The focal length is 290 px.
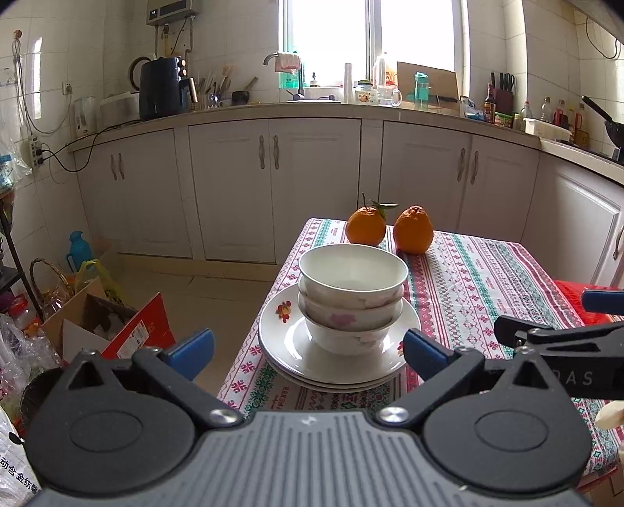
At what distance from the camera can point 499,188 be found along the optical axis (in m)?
1.061

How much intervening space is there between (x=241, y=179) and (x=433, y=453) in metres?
1.276

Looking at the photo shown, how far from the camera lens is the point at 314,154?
1122 millimetres

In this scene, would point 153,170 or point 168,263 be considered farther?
point 168,263

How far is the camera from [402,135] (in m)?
1.034

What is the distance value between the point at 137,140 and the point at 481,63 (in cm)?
191.9

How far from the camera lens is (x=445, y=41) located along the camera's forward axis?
121.2 cm

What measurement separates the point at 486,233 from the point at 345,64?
1.102m

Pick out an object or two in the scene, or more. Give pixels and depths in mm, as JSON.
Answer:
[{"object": "plates", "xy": [339, 361], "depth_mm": 289}]

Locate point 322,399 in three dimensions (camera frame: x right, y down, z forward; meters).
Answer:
(0.014, 0.143, 0.277)

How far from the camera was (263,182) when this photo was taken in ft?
3.963

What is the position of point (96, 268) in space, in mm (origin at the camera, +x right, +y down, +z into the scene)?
(-888, 25, 983)

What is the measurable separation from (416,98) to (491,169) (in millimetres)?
503

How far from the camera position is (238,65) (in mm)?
1351

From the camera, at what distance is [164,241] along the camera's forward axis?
1421 millimetres

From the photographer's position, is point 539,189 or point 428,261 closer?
point 428,261

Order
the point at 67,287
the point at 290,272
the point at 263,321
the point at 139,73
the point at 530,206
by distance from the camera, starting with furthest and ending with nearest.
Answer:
1. the point at 139,73
2. the point at 530,206
3. the point at 67,287
4. the point at 290,272
5. the point at 263,321

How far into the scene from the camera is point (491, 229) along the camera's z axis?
1156mm
